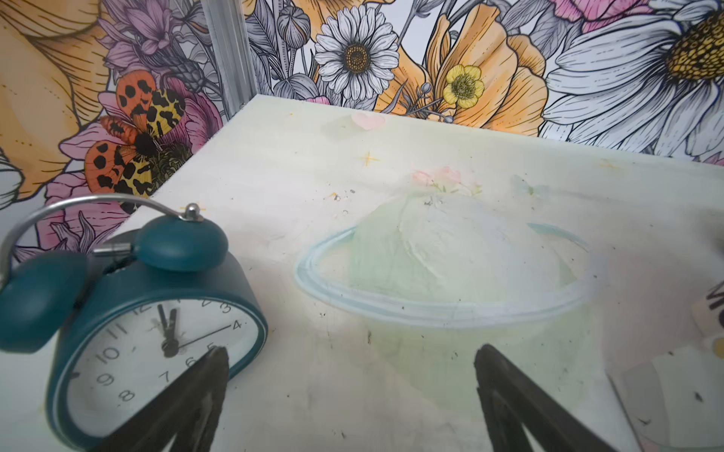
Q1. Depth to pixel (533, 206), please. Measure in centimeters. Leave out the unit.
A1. 26.5

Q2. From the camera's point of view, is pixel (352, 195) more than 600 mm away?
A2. Nope.

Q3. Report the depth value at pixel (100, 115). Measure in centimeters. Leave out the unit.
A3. 24.6

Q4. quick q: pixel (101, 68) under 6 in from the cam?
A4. Nope.

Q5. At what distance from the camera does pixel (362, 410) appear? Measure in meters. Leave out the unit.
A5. 0.139

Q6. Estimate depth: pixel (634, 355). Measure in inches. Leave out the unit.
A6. 6.7

